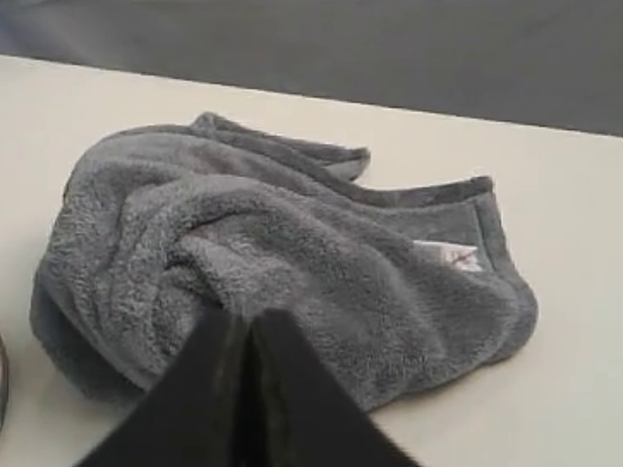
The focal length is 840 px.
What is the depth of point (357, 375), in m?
0.438
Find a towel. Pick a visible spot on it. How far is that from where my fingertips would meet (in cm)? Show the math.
Where the fingertips would meet: at (246, 415), depth ≈ 12.0 cm
Towel: at (186, 222), depth ≈ 44.4 cm
Ahead = object depth - fingertip depth = 44.4 - 12.0 = 32.4 cm
Right of the fingertips ≈ -2.7 cm
Down from the fingertips ≈ -1.0 cm
Straight-line distance = √(ahead² + right² + down²) = √(32.4² + (-2.7)² + (-1.0)²) = 32.5 cm
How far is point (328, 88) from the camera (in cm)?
123.8
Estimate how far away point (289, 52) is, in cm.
122.8
